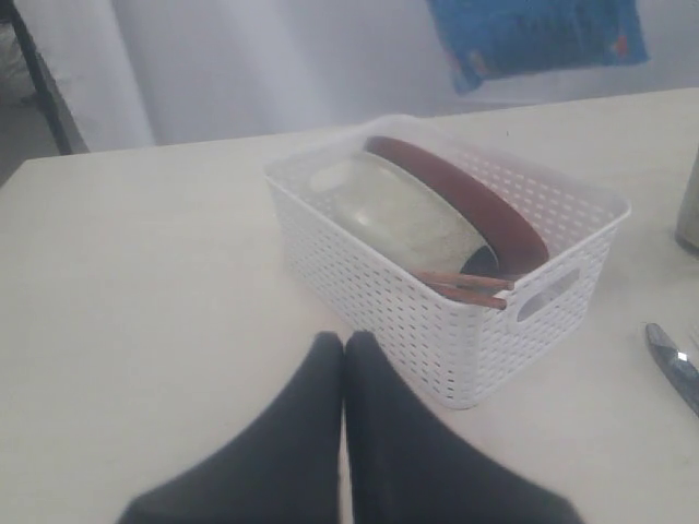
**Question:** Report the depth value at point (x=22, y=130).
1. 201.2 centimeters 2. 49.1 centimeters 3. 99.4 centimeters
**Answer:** 3

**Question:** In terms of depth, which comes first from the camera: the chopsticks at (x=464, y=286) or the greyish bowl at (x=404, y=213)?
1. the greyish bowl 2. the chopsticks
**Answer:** 2

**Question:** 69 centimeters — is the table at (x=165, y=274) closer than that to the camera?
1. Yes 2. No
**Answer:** 1

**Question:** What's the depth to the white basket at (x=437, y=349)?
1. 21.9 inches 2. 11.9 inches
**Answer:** 2

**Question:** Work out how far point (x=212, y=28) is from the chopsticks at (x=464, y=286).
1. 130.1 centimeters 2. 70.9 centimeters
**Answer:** 2

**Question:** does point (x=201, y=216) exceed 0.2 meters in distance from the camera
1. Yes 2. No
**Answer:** 1

